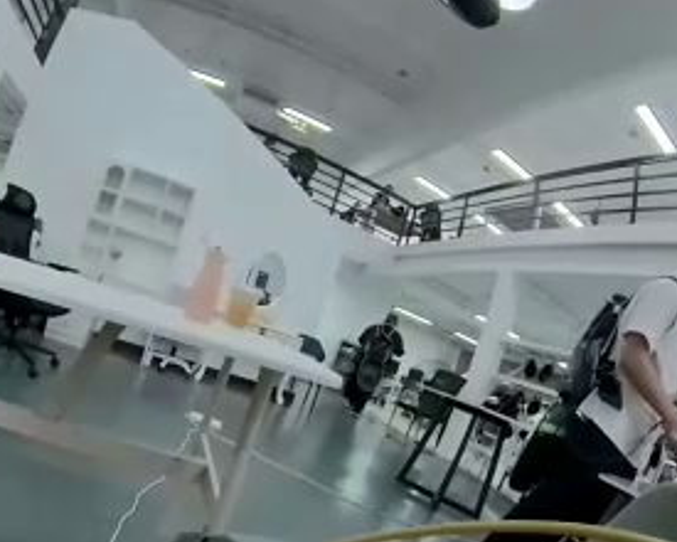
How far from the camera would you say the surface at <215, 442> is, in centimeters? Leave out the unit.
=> 197.9
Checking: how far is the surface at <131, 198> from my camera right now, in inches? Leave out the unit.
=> 131.8
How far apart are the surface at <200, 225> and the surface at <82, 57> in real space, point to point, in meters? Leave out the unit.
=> 2.302
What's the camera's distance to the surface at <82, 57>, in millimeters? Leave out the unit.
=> 3191
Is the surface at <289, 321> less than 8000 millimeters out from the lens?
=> yes
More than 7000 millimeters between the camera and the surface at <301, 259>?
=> no
